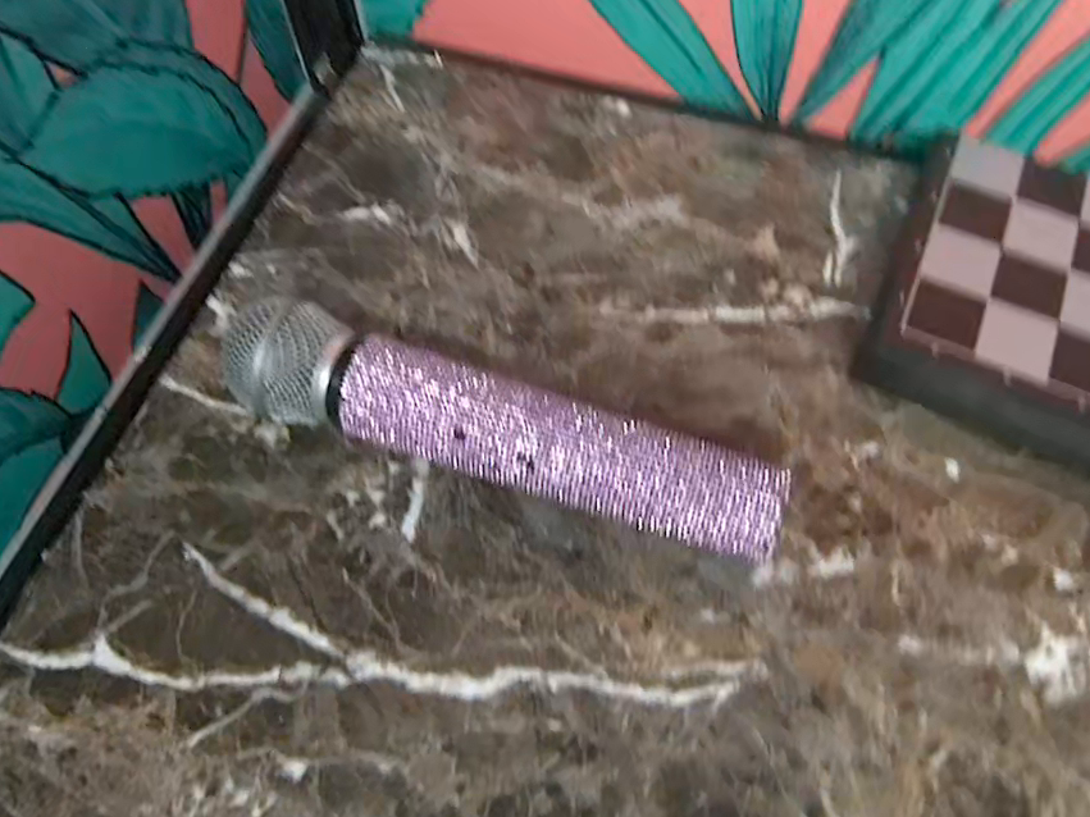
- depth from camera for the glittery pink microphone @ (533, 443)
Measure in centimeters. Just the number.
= 34.0
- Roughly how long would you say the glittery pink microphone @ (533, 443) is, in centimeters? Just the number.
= 22.8
